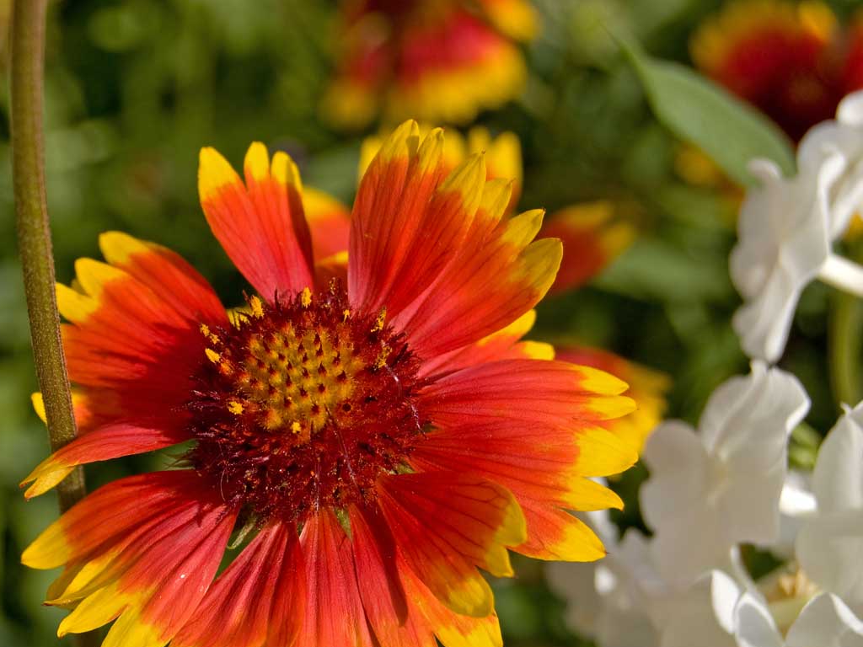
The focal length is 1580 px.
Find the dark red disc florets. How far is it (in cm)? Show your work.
Pixel: (303, 407)
Opposite edges: (215, 481), (394, 332)
Apparent size = √((394 - 215)² + (481 - 332)²) = 233 px
Real size ≈ 2.5 cm
Depth = focal length × real size / apparent size = 1580 × 2.5 / 233 = 17.0 cm
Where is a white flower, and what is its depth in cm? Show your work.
Pixel: (720, 474)
Opposite edges: (664, 577), (779, 371)
Apparent size = √((779 - 664)² + (577 - 371)²) = 236 px
Real size ≈ 2.7 cm
Depth = focal length × real size / apparent size = 1580 × 2.7 / 236 = 18.1 cm
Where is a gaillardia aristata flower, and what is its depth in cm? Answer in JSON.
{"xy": [322, 441], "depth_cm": 16.9}
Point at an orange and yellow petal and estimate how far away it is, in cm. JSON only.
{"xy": [333, 641], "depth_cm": 15.8}
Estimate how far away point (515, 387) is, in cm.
16.6
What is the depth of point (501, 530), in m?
0.151
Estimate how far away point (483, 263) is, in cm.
16.6
